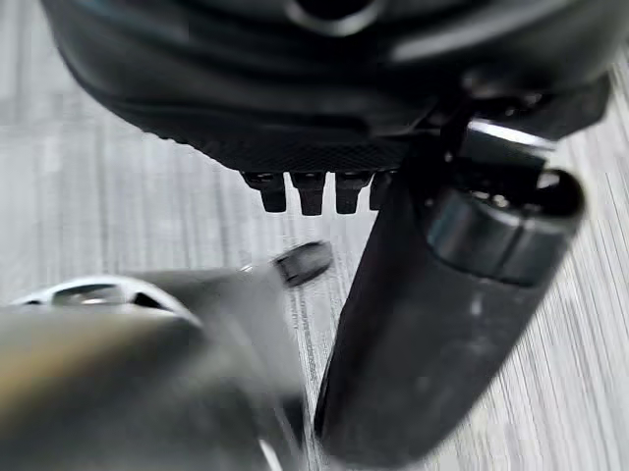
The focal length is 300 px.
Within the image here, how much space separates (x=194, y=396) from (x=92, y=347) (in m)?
0.038

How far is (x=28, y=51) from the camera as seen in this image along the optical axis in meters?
0.640

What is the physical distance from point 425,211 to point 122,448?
3.82 inches

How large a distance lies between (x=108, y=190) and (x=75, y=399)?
65.9 centimetres

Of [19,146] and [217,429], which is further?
[19,146]

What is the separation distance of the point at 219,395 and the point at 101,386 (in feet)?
0.152

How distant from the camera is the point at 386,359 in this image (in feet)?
0.213

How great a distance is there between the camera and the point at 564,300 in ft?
2.227

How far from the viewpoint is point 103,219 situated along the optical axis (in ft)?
1.942

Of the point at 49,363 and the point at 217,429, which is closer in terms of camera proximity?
the point at 49,363

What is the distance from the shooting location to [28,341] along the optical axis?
9.3 cm

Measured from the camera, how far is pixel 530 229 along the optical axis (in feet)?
0.145

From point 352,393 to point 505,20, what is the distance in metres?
0.077

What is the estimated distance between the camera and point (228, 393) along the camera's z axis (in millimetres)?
129

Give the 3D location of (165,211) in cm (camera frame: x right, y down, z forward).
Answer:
(-32.9, -6.6, 60.8)

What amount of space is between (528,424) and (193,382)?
75.4 cm

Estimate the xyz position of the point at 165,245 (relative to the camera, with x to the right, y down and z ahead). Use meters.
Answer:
(-0.322, 0.004, 0.595)

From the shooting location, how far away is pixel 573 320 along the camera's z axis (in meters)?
0.671

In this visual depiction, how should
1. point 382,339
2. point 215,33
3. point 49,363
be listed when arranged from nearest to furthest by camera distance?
1. point 215,33
2. point 382,339
3. point 49,363

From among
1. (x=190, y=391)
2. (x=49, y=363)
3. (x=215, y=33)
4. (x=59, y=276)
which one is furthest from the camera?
(x=59, y=276)

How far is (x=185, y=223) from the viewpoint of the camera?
1.993 feet

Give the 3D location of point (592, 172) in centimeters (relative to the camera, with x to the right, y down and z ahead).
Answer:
(66.8, -18.1, 75.5)

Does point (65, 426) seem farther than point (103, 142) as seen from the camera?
No
